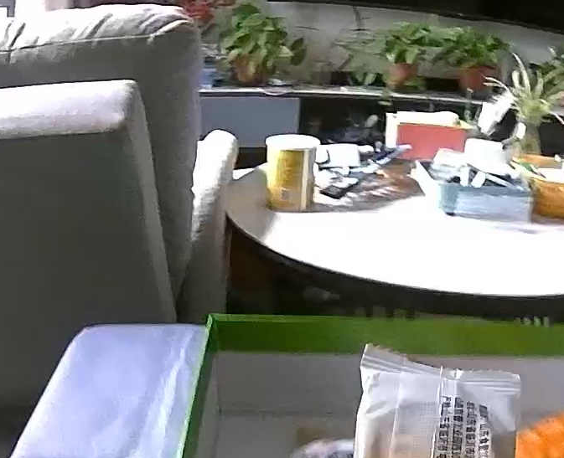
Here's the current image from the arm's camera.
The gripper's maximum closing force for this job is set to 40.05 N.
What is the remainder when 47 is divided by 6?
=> The remainder is 5.
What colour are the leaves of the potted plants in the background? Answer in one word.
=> Green
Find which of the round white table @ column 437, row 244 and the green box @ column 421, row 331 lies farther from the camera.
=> the round white table
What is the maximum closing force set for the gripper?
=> The maximum closing force is set to 40.05 N.
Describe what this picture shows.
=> A green-rimmed box holding a wrapped packet is in the foreground, with a grey sofa, a cluttered round table and potted plants behind it.
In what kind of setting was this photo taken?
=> It was taken indoors, in what looks like a living room.
